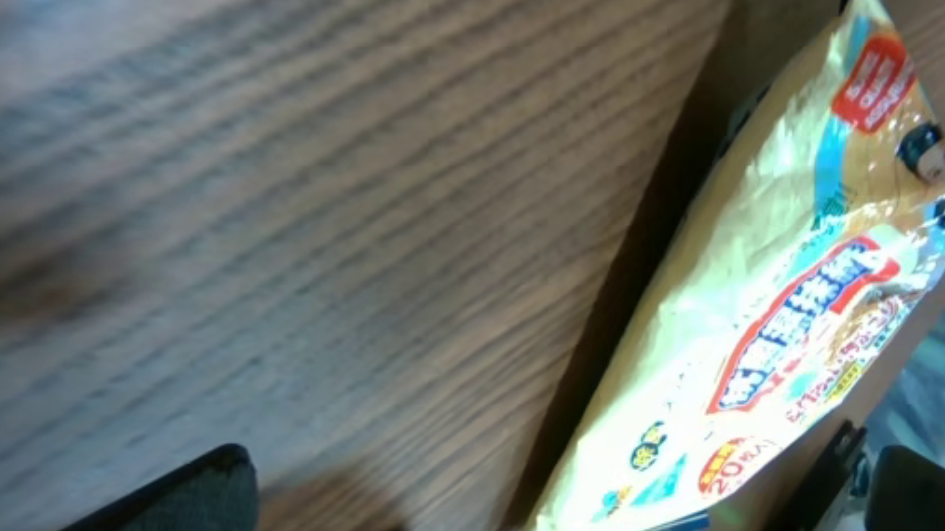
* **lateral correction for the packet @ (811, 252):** Right
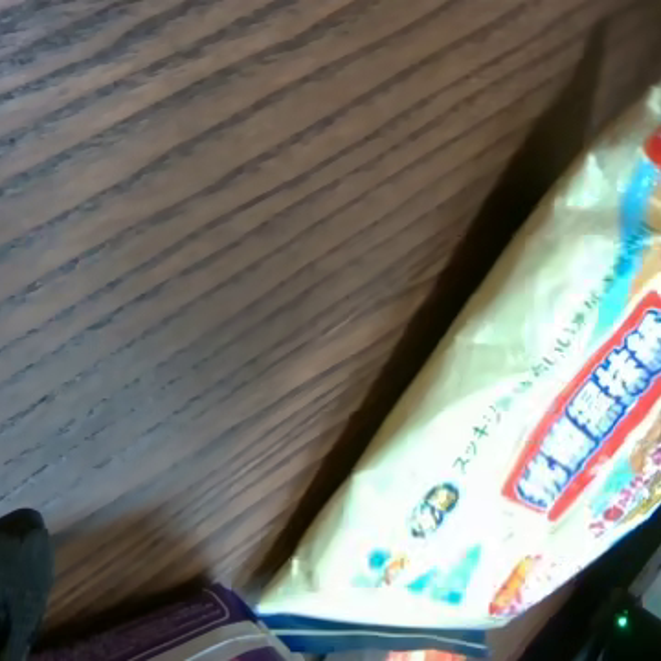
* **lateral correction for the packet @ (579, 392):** Right
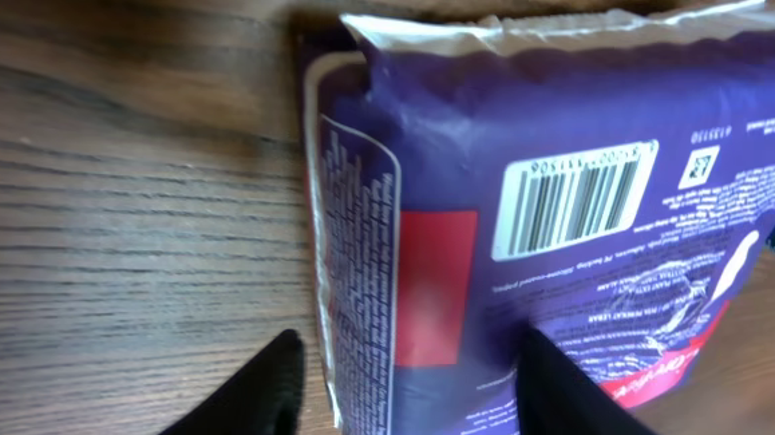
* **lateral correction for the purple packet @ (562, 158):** Right
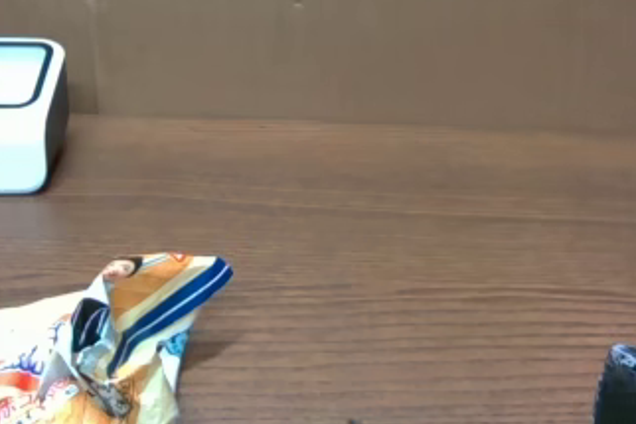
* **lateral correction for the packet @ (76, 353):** Left
